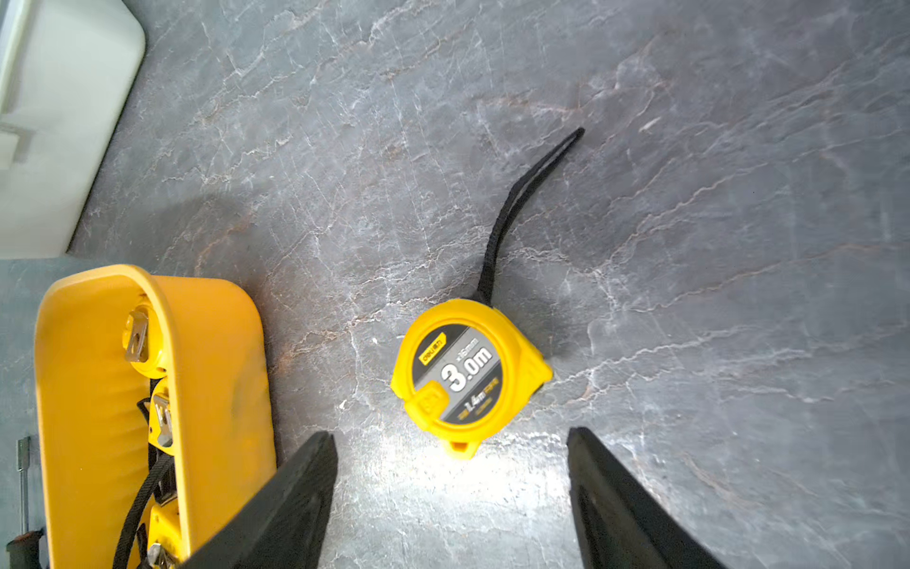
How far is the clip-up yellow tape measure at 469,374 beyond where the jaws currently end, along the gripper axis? 4.4 cm
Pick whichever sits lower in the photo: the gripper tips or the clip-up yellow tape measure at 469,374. the gripper tips
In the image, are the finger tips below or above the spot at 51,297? below
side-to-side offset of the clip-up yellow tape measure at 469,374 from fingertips right: 0.8 cm
